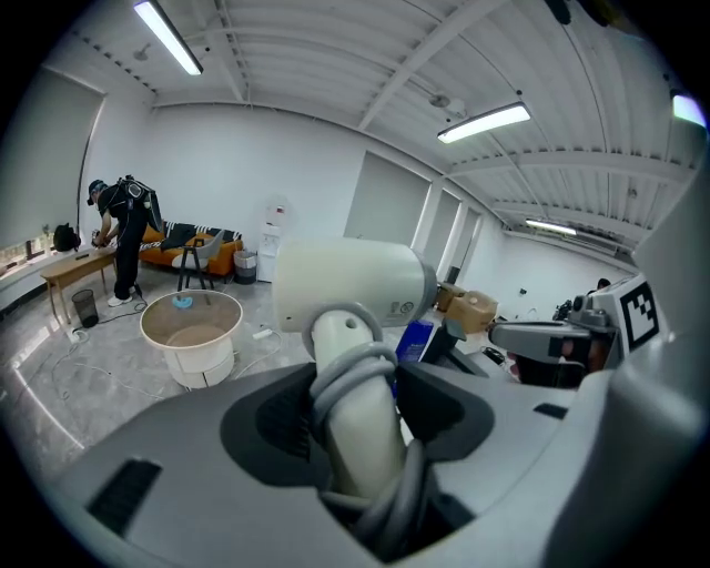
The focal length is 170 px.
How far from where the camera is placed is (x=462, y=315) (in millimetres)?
2593

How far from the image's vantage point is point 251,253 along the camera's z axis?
2155 mm

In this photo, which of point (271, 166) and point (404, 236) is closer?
point (271, 166)

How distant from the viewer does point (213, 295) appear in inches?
37.35

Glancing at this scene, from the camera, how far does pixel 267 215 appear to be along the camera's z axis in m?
2.08

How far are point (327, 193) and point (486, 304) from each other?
10.722ft

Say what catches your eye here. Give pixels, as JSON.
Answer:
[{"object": "hair dryer", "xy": [350, 292]}]

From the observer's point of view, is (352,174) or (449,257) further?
(449,257)

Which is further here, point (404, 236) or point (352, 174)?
point (404, 236)

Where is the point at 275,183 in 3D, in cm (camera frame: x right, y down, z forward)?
(-115.9, -147.0, 211.3)

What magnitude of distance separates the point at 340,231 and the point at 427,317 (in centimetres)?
207.9

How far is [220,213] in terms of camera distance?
198.6cm

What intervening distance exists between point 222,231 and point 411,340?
74.97 inches

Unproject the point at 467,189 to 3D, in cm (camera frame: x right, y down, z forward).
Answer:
(232.9, -195.7, 281.1)

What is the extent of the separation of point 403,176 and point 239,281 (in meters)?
3.19

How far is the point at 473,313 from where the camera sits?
2407 millimetres

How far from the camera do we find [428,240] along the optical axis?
3.36 metres

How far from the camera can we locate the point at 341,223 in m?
2.65
